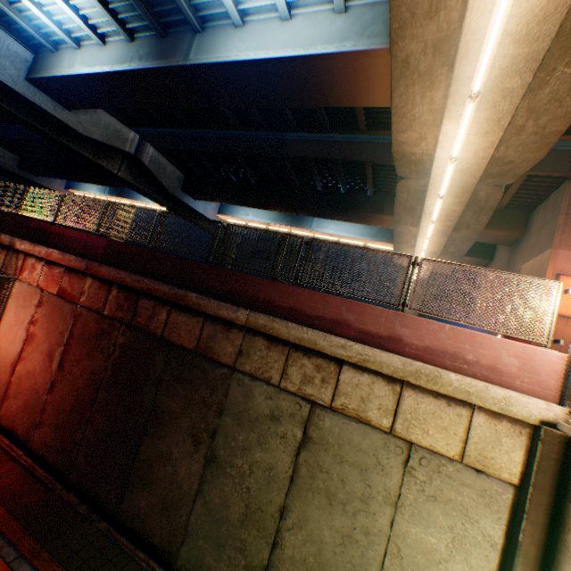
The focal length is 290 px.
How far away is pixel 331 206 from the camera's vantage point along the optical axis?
1933 centimetres

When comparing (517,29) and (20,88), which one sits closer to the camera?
(517,29)

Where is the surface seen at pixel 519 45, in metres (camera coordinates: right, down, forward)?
(4.32, -4.44, 5.27)

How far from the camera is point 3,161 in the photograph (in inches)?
1307

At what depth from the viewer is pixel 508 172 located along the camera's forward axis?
1025cm

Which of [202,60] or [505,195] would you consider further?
[505,195]

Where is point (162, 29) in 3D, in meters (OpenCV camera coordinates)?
(-4.62, -9.62, 10.74)

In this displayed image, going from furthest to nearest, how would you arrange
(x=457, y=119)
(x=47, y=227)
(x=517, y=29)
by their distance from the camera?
1. (x=47, y=227)
2. (x=457, y=119)
3. (x=517, y=29)

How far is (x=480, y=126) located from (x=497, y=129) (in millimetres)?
420

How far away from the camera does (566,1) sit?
4.49 m

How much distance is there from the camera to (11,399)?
954 centimetres

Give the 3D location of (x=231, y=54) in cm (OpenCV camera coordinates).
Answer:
(-179, -767, 949)

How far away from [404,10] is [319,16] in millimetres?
3864

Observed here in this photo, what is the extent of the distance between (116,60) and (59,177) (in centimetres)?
2985

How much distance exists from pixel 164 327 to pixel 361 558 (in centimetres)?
662

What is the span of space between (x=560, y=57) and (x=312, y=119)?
31.6ft

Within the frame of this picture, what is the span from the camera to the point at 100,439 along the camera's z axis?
7918 mm

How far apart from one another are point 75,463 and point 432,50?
45.9 ft

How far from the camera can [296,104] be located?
1055 cm

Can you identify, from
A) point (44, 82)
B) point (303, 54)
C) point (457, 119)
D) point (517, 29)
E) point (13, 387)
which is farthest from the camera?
point (44, 82)

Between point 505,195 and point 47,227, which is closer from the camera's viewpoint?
point 47,227

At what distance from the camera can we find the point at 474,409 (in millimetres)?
5070

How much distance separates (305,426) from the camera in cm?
609
